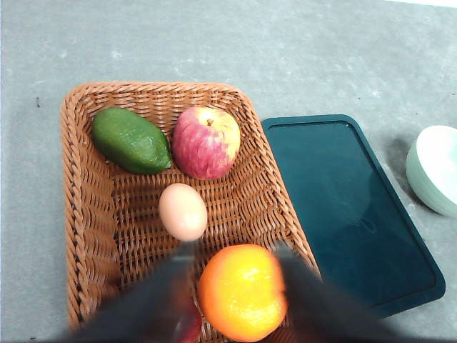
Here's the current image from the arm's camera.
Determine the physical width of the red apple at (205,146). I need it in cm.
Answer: Something like 6.6 cm.
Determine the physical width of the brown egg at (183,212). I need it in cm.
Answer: Something like 4.2 cm.
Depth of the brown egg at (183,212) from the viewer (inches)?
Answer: Estimated at 11.7 in.
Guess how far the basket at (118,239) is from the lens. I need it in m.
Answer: Depth: 0.309 m.
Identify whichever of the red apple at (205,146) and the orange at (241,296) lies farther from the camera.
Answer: The red apple, by depth.
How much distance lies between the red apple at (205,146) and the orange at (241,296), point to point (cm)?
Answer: 14.0 cm
